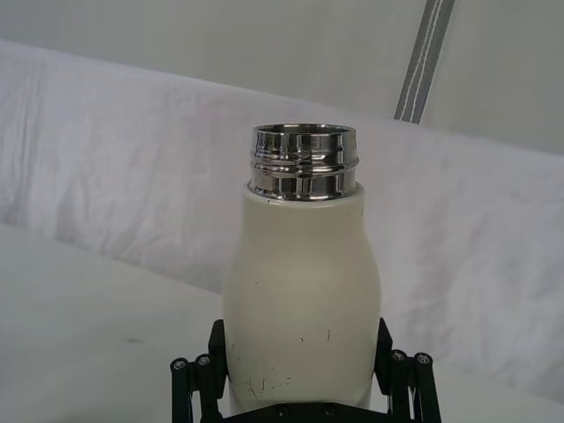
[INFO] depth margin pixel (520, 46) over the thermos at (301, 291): 52.5 cm
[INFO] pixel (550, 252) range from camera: 47.7 cm
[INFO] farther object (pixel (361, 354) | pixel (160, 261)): pixel (160, 261)
